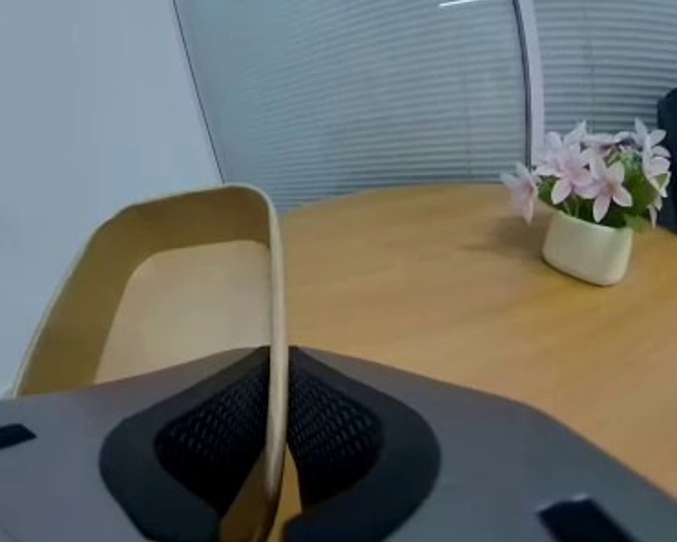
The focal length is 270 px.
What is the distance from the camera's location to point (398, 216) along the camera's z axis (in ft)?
1.817

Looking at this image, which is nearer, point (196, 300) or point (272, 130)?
point (196, 300)

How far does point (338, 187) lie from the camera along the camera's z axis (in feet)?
2.684

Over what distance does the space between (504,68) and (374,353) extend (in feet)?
2.165

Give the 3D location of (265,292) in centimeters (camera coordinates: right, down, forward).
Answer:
(-3.9, 1.3, 14.7)

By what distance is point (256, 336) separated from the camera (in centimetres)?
13.9

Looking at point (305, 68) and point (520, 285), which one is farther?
point (305, 68)

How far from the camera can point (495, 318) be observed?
29.5 centimetres

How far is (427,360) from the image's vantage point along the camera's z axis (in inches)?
10.67

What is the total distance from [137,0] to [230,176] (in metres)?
0.799

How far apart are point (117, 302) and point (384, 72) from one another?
0.720 metres

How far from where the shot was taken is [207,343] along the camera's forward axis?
0.449ft

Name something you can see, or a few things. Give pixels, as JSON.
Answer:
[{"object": "flower pot", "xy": [593, 216]}]

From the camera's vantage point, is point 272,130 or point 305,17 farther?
point 272,130

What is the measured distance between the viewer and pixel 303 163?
809mm

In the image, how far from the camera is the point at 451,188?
0.629m

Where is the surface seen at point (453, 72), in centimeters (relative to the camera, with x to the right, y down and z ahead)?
(29.1, -44.5, 52.9)

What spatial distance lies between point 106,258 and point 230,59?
0.858 metres
